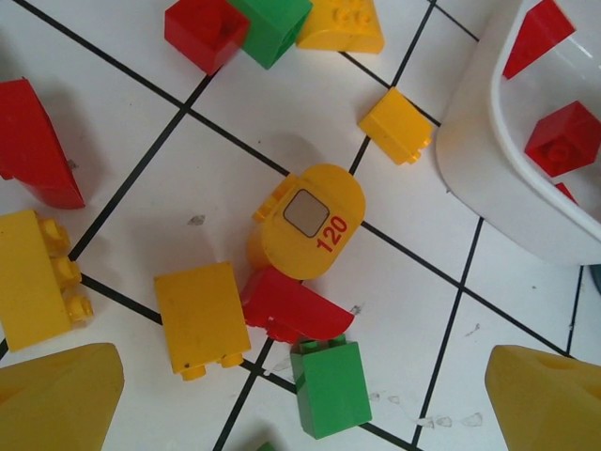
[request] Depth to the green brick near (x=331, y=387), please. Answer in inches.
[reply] Approx. 7.0in.
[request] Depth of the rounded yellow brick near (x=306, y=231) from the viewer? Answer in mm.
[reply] Approx. 174mm.
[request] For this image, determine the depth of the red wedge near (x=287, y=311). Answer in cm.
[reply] Approx. 16.2cm.
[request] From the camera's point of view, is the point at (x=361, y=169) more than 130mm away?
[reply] Yes.
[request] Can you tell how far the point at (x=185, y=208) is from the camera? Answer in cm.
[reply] Approx. 18.8cm.
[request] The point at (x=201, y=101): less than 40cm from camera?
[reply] Yes.
